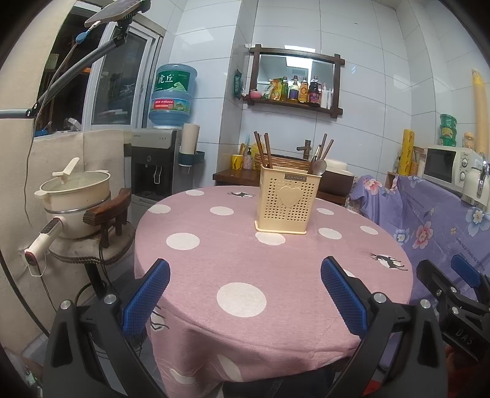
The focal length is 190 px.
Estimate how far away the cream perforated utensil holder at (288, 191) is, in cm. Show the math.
True size ≈ 13.4 cm
Edges: (258, 197), (313, 203)
Size in the image = sqrt((313 - 258)^2 + (203 - 197)^2) = 55 px
Distance from the camera = focal length * true size / size in the image = 190 * 13.4 / 55 = 46.3 cm
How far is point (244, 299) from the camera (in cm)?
24.3
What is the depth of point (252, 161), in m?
1.347
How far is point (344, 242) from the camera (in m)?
0.437
